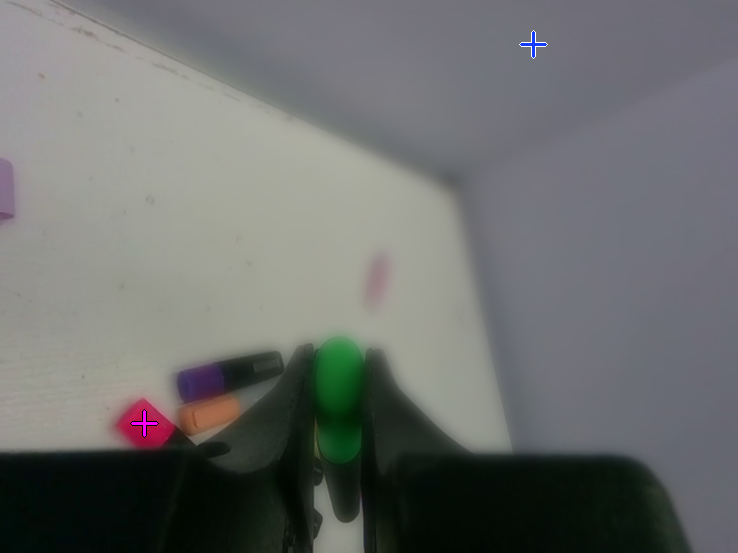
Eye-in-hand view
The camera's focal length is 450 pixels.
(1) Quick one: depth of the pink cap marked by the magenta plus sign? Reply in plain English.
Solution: The pink cap marked by the magenta plus sign is at a depth of 315 millimeters.
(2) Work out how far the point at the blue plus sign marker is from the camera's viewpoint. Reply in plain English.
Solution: Measured from the camera, the point at the blue plus sign marker is 565 millimeters away.
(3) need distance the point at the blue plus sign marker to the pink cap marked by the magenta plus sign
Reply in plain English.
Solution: Measured in 3D, the distance from the point at the blue plus sign marker to the pink cap marked by the magenta plus sign is 595 millimeters.
